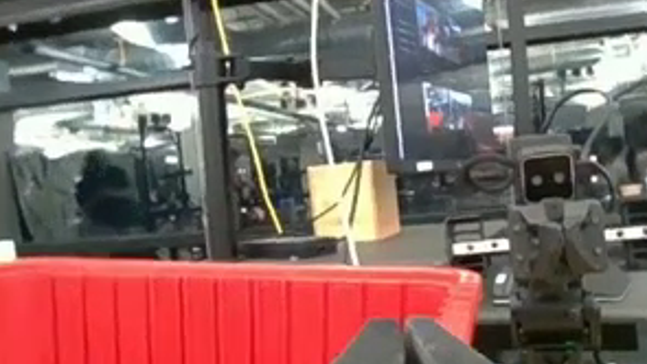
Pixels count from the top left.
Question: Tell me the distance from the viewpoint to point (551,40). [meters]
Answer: 3.359

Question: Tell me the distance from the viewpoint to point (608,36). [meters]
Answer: 3.315

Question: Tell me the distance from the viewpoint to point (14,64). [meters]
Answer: 4.152

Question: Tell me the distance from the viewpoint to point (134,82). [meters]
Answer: 3.873

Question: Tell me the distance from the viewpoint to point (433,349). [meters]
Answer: 0.089

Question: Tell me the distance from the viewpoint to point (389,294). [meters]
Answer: 0.556

